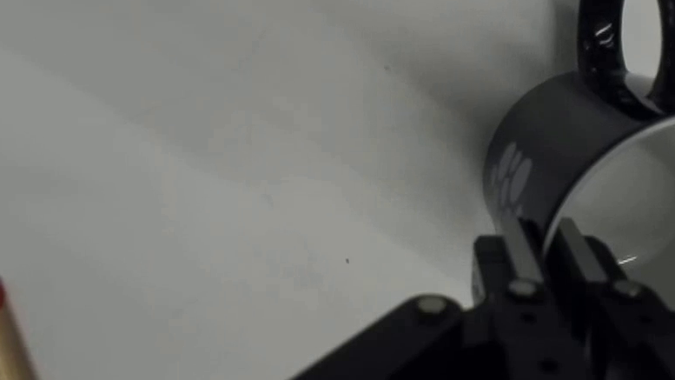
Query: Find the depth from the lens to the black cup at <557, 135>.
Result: 0.175 meters
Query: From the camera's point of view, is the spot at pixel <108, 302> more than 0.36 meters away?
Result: nope
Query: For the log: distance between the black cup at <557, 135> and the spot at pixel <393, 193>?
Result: 0.084 meters
